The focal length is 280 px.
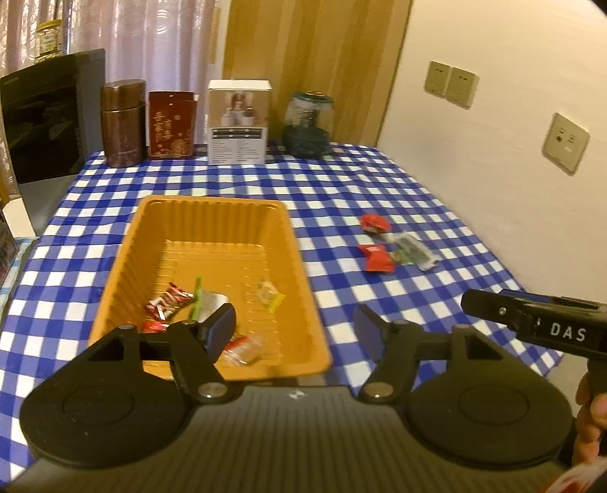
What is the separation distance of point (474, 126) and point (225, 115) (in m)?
0.559

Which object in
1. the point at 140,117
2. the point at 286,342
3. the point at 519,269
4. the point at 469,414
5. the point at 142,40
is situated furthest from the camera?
the point at 142,40

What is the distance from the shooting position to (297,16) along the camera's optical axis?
0.550m

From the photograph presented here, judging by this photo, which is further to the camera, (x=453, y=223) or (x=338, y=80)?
(x=338, y=80)

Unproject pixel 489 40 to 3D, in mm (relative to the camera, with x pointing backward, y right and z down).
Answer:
(-398, 434, -445)

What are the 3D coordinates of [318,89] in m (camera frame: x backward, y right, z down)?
(-0.706, 0.064, -0.416)

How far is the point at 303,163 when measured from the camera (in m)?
0.683

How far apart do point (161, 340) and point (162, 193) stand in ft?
1.570

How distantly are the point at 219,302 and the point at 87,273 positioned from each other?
0.199m

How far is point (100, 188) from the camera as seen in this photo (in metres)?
0.477

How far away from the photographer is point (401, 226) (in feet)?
1.737

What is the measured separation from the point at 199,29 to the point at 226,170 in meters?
1.099

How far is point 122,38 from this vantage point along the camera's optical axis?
0.967 m

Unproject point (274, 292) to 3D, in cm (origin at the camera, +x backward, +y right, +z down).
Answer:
(-32.9, -2.4, 6.2)

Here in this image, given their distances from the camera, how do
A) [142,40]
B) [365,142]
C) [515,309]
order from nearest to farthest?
1. [515,309]
2. [365,142]
3. [142,40]

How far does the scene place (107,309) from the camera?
0.218 meters

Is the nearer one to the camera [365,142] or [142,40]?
[365,142]

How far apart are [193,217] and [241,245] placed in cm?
8.4

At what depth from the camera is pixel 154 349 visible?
82 mm

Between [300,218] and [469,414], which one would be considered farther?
[300,218]

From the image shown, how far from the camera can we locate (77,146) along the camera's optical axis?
24.72 inches

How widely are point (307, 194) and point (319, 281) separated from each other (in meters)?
0.233

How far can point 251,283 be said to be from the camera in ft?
1.210
